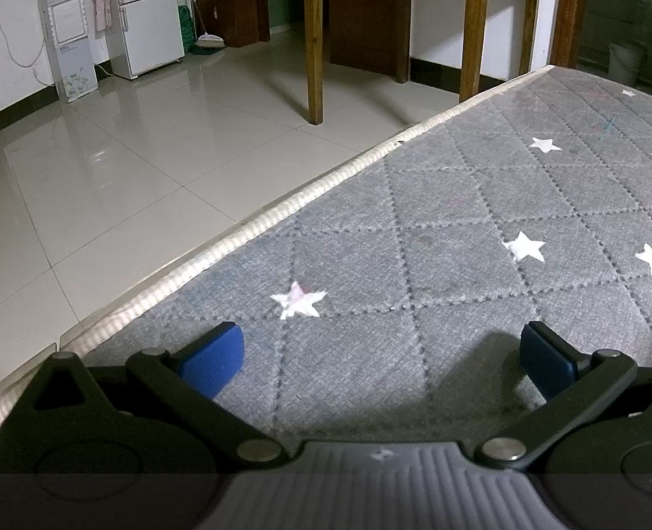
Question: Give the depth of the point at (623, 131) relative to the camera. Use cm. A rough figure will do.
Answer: 28

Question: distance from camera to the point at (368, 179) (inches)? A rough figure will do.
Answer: 10

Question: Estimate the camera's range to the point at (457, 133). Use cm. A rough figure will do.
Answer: 28

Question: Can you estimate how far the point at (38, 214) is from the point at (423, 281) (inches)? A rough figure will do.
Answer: 73

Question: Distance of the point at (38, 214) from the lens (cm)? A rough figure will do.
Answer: 149

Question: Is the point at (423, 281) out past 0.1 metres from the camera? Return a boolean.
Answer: True

